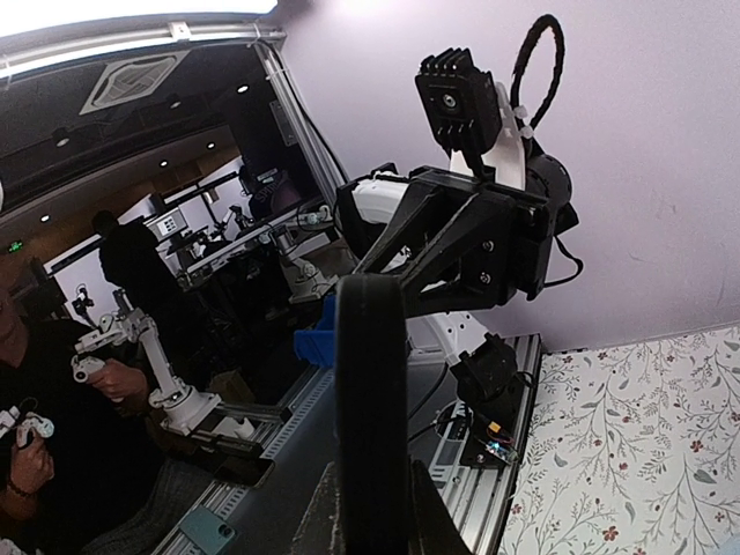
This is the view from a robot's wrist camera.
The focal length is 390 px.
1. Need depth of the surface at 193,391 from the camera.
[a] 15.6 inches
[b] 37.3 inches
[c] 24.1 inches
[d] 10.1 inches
[b]
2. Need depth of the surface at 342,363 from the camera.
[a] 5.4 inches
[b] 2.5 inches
[b]
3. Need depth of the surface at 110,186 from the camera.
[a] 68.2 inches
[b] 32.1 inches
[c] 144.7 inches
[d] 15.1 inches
[c]
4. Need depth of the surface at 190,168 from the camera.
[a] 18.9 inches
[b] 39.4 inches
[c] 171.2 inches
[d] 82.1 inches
[c]
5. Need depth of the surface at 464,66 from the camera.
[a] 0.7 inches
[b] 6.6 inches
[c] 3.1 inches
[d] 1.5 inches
[b]
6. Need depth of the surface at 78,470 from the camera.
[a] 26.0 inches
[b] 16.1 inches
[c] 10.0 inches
[a]
